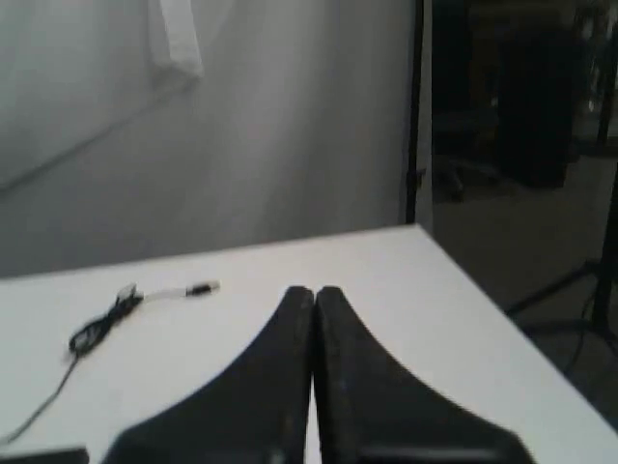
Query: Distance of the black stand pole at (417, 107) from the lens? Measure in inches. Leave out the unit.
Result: 43.1
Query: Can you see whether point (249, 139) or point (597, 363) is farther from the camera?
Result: point (597, 363)
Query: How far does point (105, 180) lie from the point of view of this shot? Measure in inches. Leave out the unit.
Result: 40.1
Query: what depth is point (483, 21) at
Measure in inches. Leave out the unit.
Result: 126.8
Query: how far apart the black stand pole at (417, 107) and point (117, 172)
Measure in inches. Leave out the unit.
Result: 26.7
